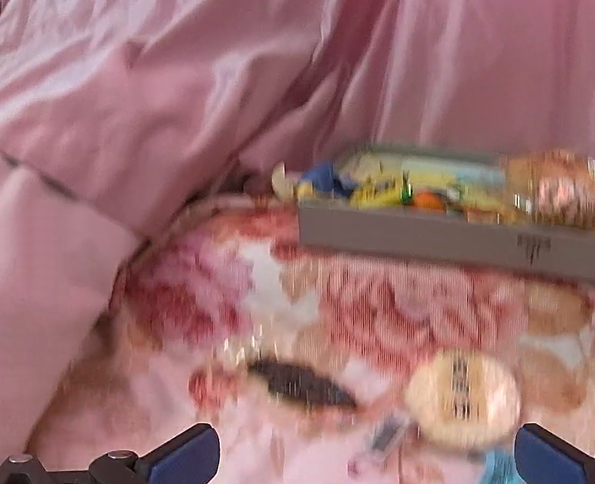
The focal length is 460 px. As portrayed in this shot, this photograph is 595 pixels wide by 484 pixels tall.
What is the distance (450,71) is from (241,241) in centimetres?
30.2

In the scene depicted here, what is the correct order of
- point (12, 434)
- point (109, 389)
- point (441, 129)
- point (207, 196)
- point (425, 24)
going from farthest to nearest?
1. point (441, 129)
2. point (425, 24)
3. point (207, 196)
4. point (109, 389)
5. point (12, 434)

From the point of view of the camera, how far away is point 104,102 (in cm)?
31.8

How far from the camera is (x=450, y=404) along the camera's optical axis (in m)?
0.248

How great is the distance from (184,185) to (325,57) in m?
0.257

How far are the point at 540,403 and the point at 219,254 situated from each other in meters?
0.255

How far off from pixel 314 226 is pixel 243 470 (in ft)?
0.561

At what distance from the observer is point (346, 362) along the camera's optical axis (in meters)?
0.303

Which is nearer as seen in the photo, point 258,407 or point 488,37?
point 258,407

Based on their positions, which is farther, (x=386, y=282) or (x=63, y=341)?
(x=386, y=282)

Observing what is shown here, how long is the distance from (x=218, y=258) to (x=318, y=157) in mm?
195

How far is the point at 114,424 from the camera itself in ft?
0.894

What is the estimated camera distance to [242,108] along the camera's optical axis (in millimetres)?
415

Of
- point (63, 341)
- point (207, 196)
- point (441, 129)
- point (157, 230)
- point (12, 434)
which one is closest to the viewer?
point (12, 434)

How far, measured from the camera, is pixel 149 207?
0.328 meters

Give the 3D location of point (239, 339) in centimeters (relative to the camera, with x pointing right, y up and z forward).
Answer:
(-4.3, -6.9, 32.5)

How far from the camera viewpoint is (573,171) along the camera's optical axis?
0.289 m

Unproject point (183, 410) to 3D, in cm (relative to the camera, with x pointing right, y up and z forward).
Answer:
(-7.8, -10.7, 28.1)

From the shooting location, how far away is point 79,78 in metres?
0.329

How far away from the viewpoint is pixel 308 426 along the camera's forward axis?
261 millimetres

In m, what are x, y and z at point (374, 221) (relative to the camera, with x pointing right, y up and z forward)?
(0.052, 0.014, 0.309)

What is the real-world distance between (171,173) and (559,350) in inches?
12.36
